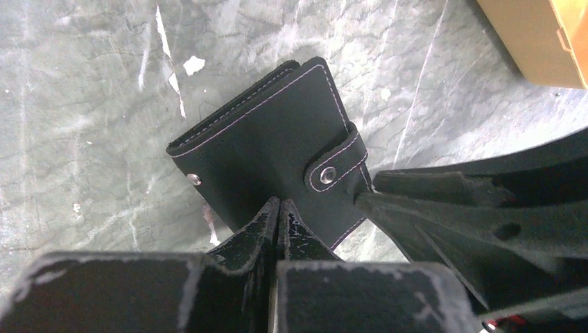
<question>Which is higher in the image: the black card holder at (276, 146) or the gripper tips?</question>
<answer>the black card holder at (276, 146)</answer>
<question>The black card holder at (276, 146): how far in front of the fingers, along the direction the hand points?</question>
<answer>roughly 1.3 cm</answer>
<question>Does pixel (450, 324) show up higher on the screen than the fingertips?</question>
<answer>no</answer>
